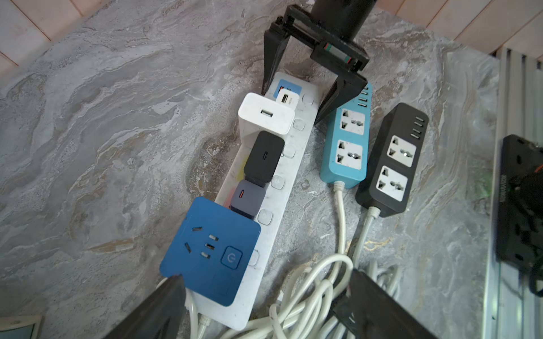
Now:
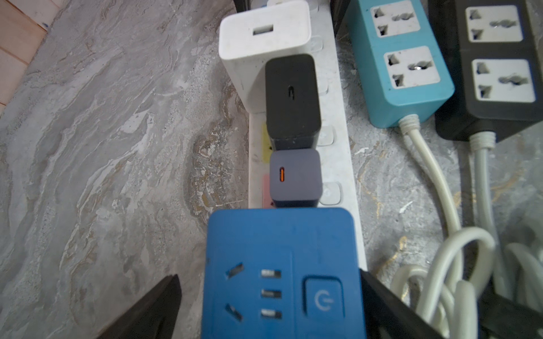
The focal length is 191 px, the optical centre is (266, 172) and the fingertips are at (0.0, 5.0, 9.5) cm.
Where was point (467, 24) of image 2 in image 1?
[390, 144]
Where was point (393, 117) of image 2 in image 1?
[332, 179]
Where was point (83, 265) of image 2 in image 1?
[89, 196]
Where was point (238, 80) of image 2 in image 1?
[242, 127]
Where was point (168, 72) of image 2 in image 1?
[202, 82]
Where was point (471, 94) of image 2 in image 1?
[374, 183]
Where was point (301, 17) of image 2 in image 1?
[287, 118]
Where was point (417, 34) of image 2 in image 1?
[360, 136]
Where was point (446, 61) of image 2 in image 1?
[370, 159]
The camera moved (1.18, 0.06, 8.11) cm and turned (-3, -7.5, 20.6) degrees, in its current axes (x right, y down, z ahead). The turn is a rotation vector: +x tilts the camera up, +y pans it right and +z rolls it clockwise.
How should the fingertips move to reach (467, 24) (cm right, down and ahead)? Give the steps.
In image 1: (390, 144)
Lens distortion: small
Corrected for the turn = (390, 144) rotated by (3, 7.5, -20.6) degrees = (408, 79)
Parallax in x = 408 − 467 = -59 px
Pixels from centre = 408 − 266 = 142 px
Depth = (focal length × move right − pixels from centre × move ahead) ÷ parallax = (191 × 1.18 − 142 × 8.11) ÷ (-59) = (225.38 − 1151.62) ÷ (-59) = -926.24 ÷ (-59) = 15.7 cm
Right of the camera ≈ 16.6 cm
Down from the camera ≈ -11.5 cm
From the fingertips = (right, down, depth) − fingertips = (16.6, -11.5, 15.7) − (0.0, 5.0, 9.5) = (16.6, -16.5, 6.2) cm
If I closed now, would that point be between the fingertips? no
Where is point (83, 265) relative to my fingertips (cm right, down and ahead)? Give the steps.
In image 1: (89, 196)
Lens distortion: small
Corrected for the turn = (89, 196) rotated by (3, 7.5, -20.6) degrees = (147, 234)
Parallax in x = 147 − 83 = 64 px
Pixels from centre = 147 − 266 = -119 px
Depth = (focal length × move right − pixels from centre × move ahead) ÷ parallax = (191 × 1.18 − (-119) × 8.11) ÷ 64 = (225.38 − (-965.09)) ÷ 64 = 1190.47 ÷ 64 = 18.6 cm
Right of the camera ≈ -18.0 cm
Down from the camera ≈ 8.5 cm
From the fingertips = (right, down, depth) − fingertips = (-18.0, 8.5, 18.6) − (0.0, 5.0, 9.5) = (-18.0, 3.5, 9.1) cm
If I closed now, would that point be between the fingertips? no
